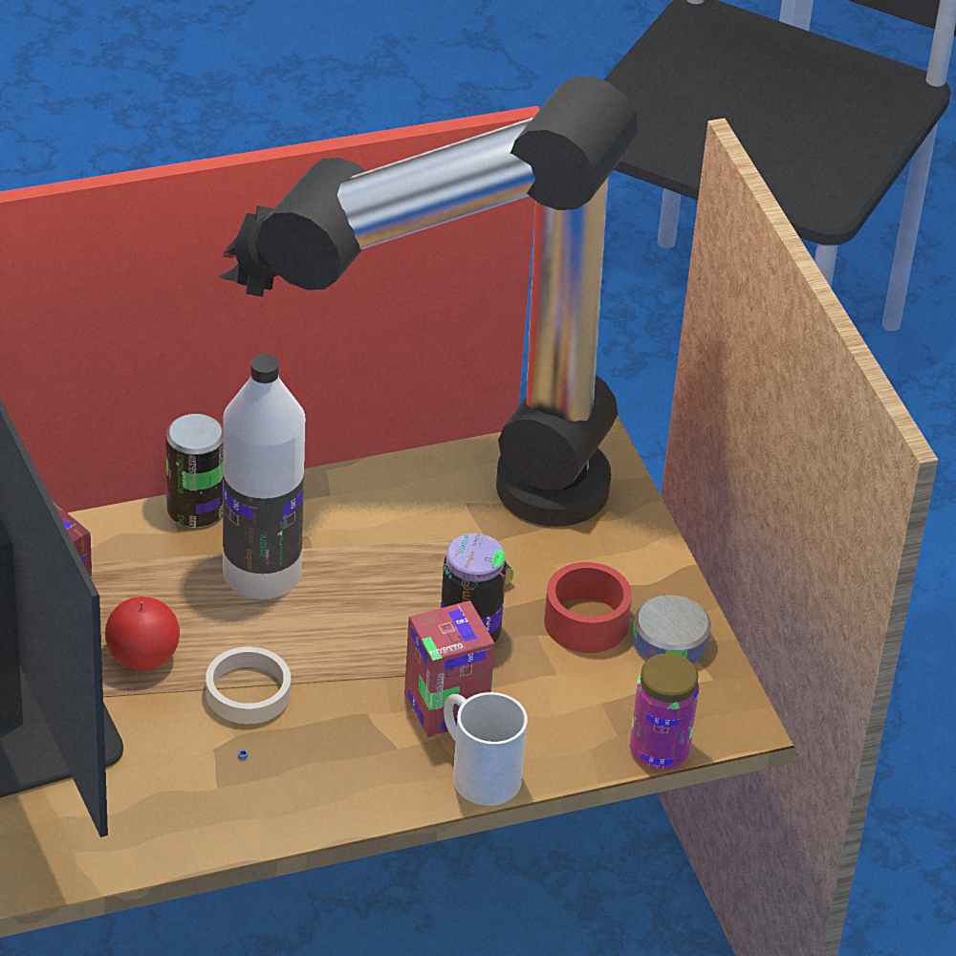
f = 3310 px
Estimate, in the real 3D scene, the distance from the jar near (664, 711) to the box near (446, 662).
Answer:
Between the jar near (664, 711) and the box near (446, 662), the distance is 0.23m.
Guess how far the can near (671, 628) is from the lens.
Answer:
Measured from the camera, the can near (671, 628) is 3.64m away.
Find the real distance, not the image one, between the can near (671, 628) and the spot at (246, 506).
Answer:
The can near (671, 628) and the spot at (246, 506) are 0.49m apart.
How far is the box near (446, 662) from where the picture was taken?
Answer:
The box near (446, 662) lies at roughly 3.48m from the camera.
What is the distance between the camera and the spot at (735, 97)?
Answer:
The camera is separated from the spot at (735, 97) by 4.68m.
